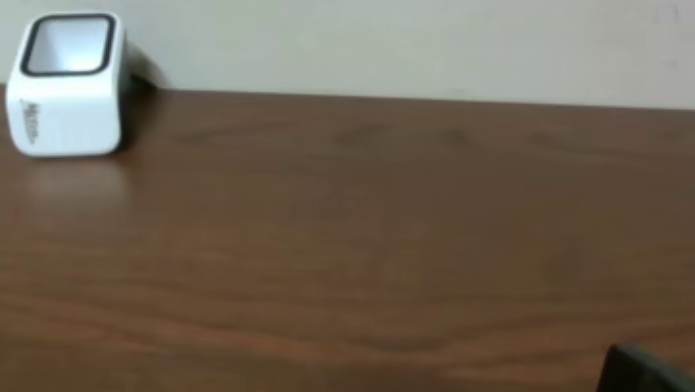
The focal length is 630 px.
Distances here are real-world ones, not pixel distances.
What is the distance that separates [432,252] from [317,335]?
10.4cm

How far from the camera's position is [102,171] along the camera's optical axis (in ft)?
1.531

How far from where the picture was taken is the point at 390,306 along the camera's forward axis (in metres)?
0.358

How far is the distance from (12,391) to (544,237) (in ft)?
1.069

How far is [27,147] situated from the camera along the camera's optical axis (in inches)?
18.42

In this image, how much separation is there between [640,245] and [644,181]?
90mm

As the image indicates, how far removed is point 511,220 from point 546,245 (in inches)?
1.22

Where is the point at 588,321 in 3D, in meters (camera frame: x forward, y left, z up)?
(0.356, -0.129, -0.068)

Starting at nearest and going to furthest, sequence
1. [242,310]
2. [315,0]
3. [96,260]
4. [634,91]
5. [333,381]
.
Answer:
[333,381] → [242,310] → [96,260] → [315,0] → [634,91]

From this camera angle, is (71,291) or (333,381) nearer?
(333,381)

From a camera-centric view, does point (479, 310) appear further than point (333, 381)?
Yes

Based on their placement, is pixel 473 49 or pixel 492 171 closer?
pixel 492 171

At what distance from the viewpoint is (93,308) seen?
0.340 m

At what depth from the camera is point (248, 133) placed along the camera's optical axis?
53.1 centimetres

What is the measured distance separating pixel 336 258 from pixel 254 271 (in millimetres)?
52

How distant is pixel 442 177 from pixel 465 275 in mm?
115

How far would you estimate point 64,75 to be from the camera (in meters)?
0.463

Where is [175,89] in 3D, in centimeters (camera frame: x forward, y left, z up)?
(60.6, 17.2, 10.6)

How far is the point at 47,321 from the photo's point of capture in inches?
12.88

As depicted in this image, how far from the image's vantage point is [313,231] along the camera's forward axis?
414 mm

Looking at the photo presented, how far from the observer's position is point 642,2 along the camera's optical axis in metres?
0.555

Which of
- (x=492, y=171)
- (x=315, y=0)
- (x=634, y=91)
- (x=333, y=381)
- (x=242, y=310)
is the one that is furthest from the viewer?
(x=634, y=91)

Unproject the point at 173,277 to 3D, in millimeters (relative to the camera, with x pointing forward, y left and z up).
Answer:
(367, 105, -49)
